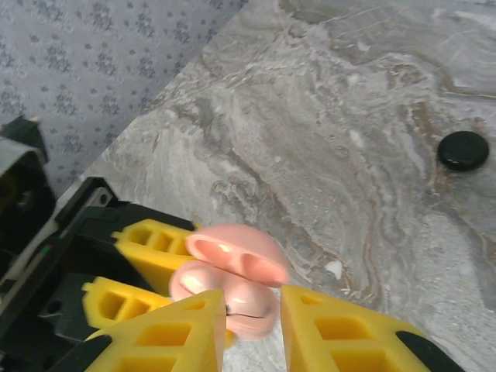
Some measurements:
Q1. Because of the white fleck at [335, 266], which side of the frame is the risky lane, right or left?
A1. Right

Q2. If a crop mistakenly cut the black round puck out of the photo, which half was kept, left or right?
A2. Left

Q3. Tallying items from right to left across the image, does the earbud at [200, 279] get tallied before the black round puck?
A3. No

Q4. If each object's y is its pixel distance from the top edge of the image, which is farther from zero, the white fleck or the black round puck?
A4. The white fleck

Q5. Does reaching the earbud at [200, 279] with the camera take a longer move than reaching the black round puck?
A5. No

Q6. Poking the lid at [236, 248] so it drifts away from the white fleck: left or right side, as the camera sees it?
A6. Right

